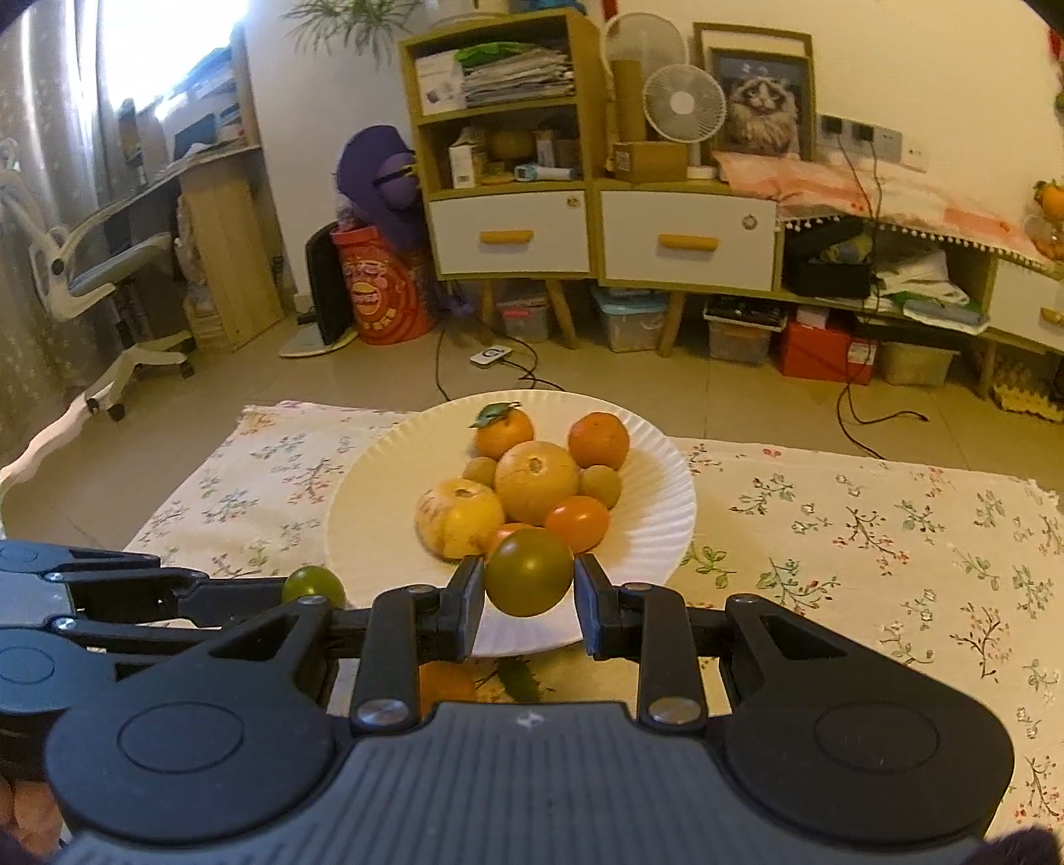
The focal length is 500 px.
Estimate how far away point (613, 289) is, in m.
1.09
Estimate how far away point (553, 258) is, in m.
1.02
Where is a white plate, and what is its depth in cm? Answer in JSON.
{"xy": [374, 551], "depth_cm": 26.2}
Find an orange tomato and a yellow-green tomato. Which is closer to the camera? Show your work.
Orange tomato: pixel (582, 518), depth ≈ 26.0 cm
Yellow-green tomato: pixel (530, 569), depth ≈ 14.7 cm
Compare the depths: 14.7 < 26.0
Closer to the camera: yellow-green tomato
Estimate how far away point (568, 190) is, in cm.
91.0
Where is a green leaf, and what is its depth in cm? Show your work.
Position in the image: (497, 410)
Edges: (471, 424), (510, 402)
Size in pixels = √((510 - 471)² + (424 - 402)²) = 45 px
Real size ≈ 2.8 cm
Distance = focal length · real size / size in pixels = 500 · 2.8 / 45 = 31.1 cm
